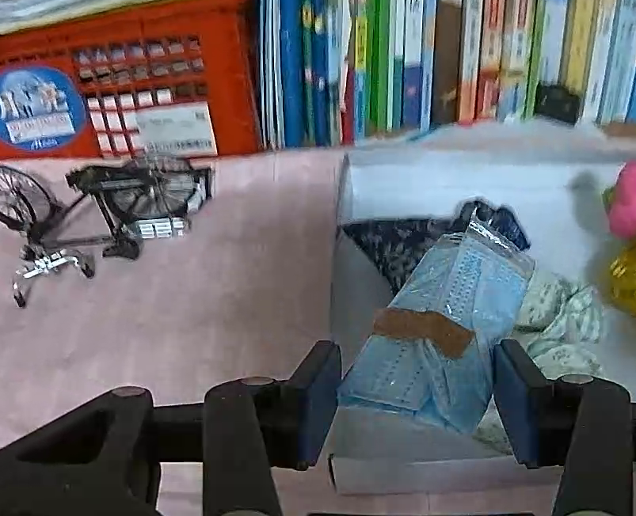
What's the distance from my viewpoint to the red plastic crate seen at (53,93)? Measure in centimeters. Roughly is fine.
around 42 centimeters
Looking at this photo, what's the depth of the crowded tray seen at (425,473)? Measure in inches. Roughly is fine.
around 9 inches
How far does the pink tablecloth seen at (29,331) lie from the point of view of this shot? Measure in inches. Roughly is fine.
around 13 inches
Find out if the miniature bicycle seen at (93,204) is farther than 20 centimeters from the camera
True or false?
true
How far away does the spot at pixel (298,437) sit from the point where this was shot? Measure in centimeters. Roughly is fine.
around 10 centimeters
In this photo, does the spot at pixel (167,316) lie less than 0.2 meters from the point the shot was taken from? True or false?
false
